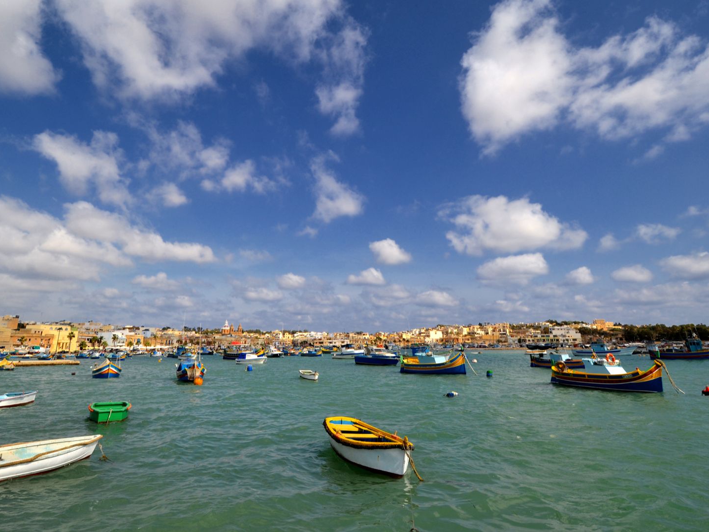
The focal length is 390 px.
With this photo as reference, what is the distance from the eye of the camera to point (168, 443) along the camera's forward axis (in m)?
18.7

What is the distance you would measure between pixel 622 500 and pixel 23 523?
1746 cm

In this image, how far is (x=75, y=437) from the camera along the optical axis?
14836mm

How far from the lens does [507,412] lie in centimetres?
2687

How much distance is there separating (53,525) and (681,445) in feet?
80.5

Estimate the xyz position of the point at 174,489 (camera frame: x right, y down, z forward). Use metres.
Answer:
(-6.15, 7.62, 12.77)

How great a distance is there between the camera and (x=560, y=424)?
22.7m

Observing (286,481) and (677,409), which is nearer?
(286,481)

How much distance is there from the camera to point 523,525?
34.4 feet

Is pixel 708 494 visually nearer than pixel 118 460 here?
Yes

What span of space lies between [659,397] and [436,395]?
1749 centimetres

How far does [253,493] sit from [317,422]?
11.2 meters

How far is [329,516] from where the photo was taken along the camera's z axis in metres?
11.0

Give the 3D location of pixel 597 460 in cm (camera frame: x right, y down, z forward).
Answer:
(975, 792, 1601)

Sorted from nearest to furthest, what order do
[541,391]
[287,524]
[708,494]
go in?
[287,524] < [708,494] < [541,391]

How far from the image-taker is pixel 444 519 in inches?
426

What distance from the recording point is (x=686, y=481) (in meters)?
13.9

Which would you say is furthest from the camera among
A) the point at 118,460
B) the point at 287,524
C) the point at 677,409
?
the point at 677,409

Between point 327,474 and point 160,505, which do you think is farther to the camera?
point 327,474

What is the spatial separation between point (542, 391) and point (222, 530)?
35402 millimetres

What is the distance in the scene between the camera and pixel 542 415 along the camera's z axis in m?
25.5

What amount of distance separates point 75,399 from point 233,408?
1529 cm

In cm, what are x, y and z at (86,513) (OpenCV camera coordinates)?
(-779, 722, 1081)
